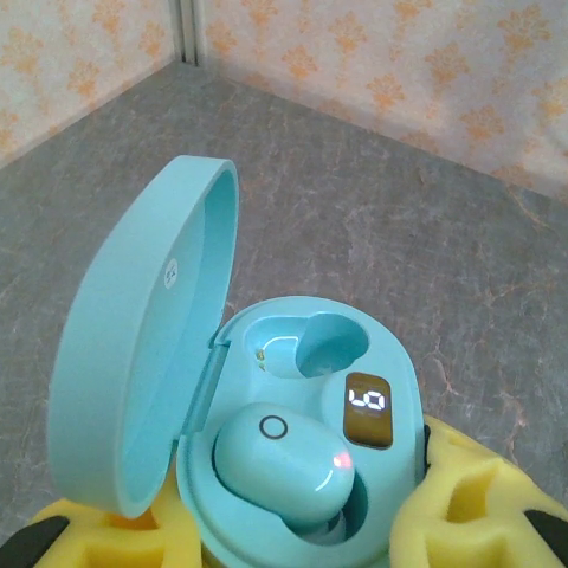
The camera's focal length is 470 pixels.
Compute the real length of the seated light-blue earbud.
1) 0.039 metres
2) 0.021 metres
2

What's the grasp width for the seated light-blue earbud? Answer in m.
0.015 metres

